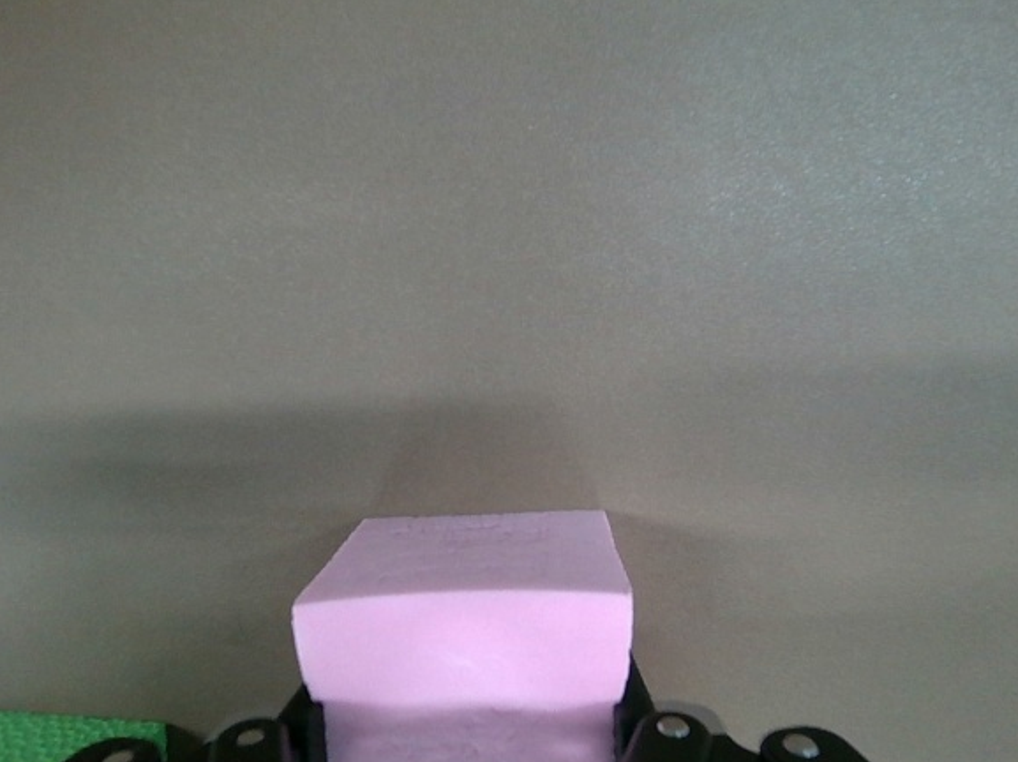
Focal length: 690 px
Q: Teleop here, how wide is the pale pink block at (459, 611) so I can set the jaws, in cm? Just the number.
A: 6.0
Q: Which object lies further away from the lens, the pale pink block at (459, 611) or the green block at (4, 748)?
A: green block
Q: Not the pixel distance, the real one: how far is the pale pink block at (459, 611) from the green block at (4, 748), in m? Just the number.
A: 0.151
